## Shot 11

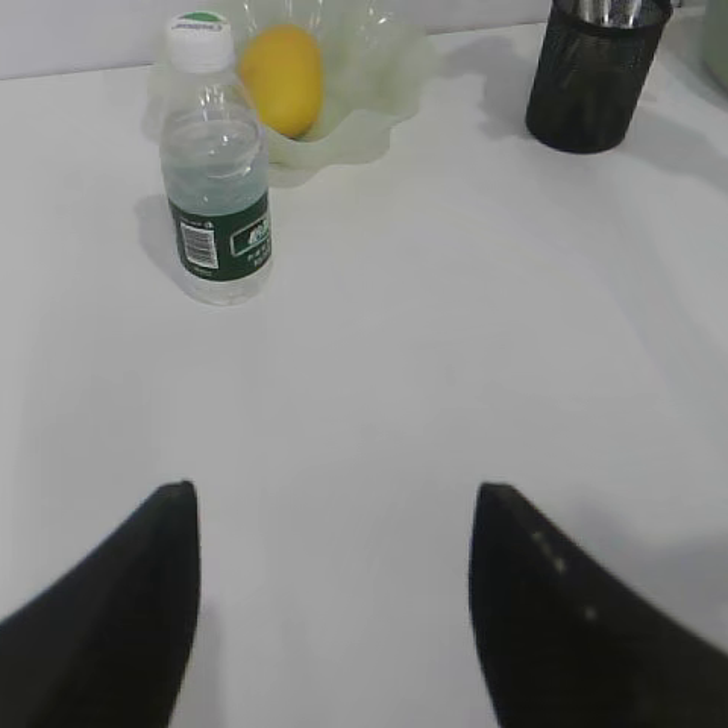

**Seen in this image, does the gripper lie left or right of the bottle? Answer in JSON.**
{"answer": "right"}

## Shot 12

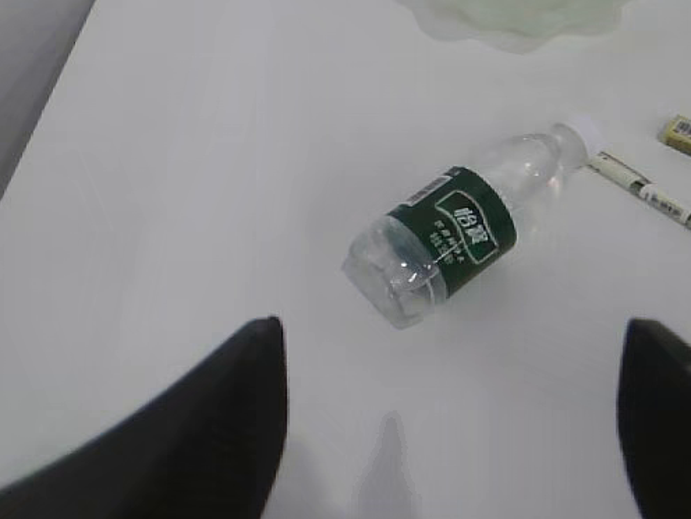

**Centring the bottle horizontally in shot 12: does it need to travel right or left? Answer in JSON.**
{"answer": "left"}

